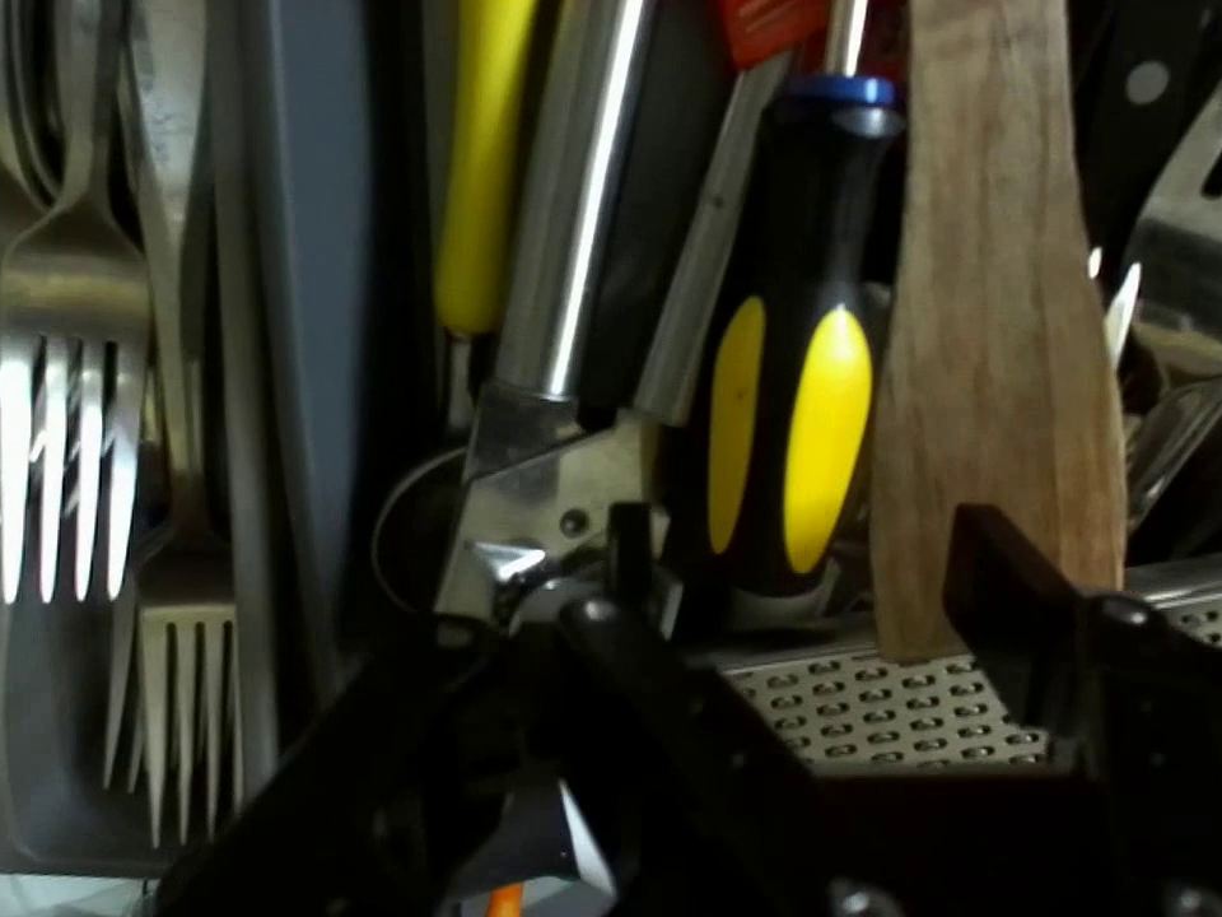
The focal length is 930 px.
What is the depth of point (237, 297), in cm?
16.8
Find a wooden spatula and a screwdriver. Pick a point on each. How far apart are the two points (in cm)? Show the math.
Wooden spatula: at (990, 320), depth ~ 17.0 cm
Screwdriver: at (828, 426), depth ~ 16.7 cm
Offset in the image plane ~ 3.6 cm
Depth offset = 17.0 - 16.7 = 0.3 cm
Straight-line distance = sqrt(offset in the image plane**2 + depth offset**2) = sqrt(3.6**2 + 0.3**2) = 3.6 cm
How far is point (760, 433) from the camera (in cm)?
16.8
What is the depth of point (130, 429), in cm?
19.3
